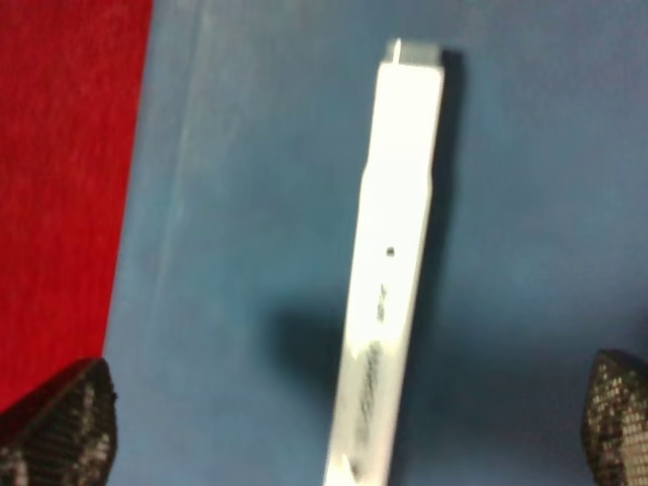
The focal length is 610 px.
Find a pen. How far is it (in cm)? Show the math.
Location: (394, 263)
Edges: (353, 261), (420, 269)
Size in pixels = sqrt((420 - 353)^2 + (269 - 261)^2) = 67 px
True size: about 1.6 cm
Distance = focal length * true size / size in pixels = 610 * 1.6 / 67 = 14.6 cm
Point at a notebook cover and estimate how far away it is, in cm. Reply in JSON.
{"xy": [244, 203], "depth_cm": 15.8}
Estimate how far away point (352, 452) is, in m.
0.159
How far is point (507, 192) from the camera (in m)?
0.147
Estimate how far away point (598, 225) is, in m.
0.147
